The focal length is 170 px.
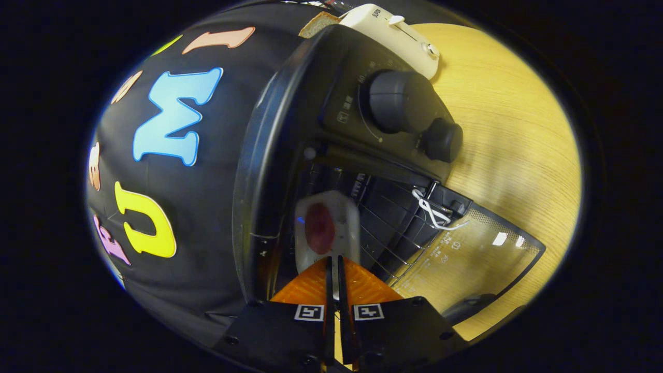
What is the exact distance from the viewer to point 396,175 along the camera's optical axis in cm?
9.7

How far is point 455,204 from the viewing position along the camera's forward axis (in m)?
0.122

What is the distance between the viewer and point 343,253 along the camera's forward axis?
0.454 ft

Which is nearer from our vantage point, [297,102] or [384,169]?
[297,102]

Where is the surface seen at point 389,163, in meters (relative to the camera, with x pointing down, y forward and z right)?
(-0.016, 0.088, 0.029)

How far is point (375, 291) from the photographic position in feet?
0.255

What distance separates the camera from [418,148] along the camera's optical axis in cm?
9.4

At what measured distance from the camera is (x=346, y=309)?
61 mm

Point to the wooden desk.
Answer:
[518,135]

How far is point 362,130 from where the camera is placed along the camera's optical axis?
0.215 ft

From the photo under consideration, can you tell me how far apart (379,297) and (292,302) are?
48 millimetres

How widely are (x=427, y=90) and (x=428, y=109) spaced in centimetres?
1.2

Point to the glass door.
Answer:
[476,254]

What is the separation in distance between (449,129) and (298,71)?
0.319 ft

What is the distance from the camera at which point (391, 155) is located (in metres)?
0.082

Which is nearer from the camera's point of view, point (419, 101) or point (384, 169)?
point (419, 101)

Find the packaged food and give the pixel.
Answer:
(327, 230)

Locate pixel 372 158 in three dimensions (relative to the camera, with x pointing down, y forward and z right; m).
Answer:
(-0.018, 0.079, 0.018)

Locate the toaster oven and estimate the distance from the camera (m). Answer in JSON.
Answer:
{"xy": [290, 155], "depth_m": 0.055}

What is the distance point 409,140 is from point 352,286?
105mm
